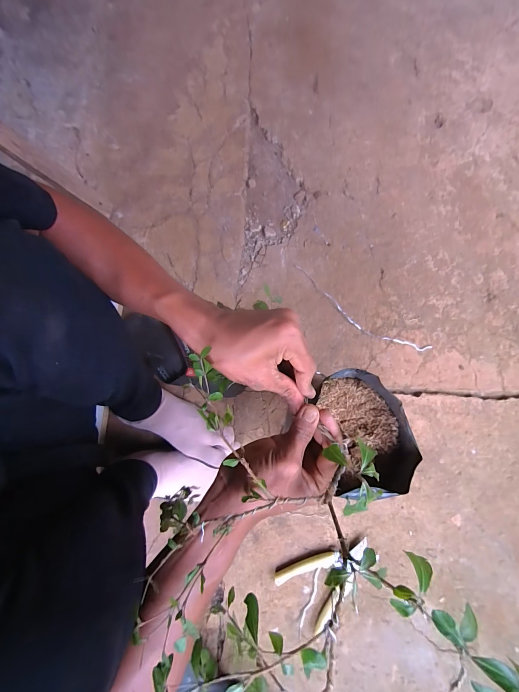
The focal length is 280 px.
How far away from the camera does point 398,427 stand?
1.291ft

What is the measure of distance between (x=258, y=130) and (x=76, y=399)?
731 millimetres

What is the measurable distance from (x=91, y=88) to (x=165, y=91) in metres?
0.179

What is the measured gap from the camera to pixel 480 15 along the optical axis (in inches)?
31.40

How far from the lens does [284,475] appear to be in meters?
0.228

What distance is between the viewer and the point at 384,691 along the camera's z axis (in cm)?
43.4

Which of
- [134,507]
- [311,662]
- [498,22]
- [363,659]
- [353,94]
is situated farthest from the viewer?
[498,22]

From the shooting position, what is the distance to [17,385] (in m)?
0.203

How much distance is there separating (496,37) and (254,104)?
2.287 ft

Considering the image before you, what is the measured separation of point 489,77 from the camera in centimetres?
73.4

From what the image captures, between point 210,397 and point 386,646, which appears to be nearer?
point 210,397

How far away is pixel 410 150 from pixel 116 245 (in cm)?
75.3

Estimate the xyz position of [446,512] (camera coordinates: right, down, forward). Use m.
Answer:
(0.326, 0.291, 0.490)

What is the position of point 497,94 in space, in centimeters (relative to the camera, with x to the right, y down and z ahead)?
(60.8, -64.3, 71.9)

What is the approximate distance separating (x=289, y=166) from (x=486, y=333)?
0.570 m

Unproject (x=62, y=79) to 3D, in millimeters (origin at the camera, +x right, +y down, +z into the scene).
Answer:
(-505, -682, 719)

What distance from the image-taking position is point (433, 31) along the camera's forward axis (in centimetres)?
76.5

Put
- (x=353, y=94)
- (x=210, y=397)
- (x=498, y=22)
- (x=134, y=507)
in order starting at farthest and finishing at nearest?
(x=498, y=22), (x=353, y=94), (x=134, y=507), (x=210, y=397)

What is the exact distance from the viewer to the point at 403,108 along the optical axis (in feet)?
2.282

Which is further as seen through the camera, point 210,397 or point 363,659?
point 363,659

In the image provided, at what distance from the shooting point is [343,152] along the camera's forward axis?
26.12 inches

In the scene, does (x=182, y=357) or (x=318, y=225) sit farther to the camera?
(x=318, y=225)

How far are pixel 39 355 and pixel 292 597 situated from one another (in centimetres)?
53.1
